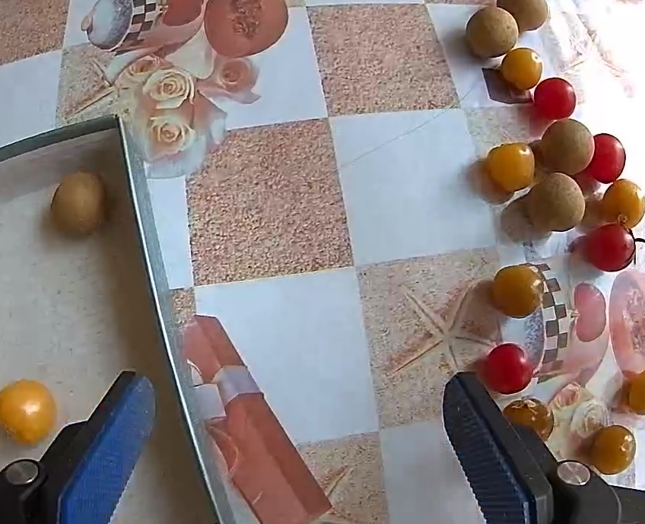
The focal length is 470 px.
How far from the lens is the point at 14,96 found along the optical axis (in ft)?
0.61

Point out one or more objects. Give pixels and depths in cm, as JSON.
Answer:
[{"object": "brown fruit", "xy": [77, 204], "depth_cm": 15.5}, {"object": "yellow tomato", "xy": [23, 410], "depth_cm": 13.6}]

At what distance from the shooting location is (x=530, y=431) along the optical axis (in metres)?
0.08

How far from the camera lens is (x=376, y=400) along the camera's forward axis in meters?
0.17

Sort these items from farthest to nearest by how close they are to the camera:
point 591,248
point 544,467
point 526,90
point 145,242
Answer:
1. point 526,90
2. point 591,248
3. point 145,242
4. point 544,467

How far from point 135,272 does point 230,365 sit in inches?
2.02

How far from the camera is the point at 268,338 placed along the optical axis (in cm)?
17.5

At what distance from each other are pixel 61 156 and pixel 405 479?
18.5 centimetres

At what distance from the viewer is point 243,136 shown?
190 millimetres

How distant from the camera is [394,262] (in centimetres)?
18.5

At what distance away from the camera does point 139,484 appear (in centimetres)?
15.5

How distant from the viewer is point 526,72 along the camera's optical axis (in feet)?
0.64

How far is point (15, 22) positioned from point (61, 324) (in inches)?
6.86

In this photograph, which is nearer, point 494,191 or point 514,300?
point 514,300

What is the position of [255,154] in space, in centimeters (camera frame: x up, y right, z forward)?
(4.5, -2.8, 18.9)

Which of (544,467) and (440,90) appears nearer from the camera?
(544,467)

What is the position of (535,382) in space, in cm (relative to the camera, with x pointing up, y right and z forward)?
(-5.1, 9.0, 18.0)

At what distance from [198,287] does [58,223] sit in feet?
0.20
